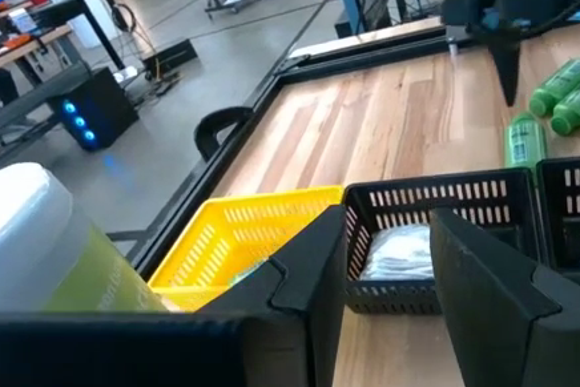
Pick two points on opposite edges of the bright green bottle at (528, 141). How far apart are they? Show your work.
Physical size ≈ 3.6 cm
Edge pixels: (506, 141), (546, 141)
Apparent size = 546 − 506 = 40 px
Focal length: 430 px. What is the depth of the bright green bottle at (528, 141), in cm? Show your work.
Distance from the camera = focal length × physical size / apparent size = 430 × 3.6 / 40 = 38.7 cm
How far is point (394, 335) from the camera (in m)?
0.309
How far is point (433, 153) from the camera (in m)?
0.480
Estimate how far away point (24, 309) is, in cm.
15.6
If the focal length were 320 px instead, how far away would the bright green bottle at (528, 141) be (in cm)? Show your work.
Distance from the camera = focal length × physical size / apparent size = 320 × 3.6 / 40 = 28.8 cm
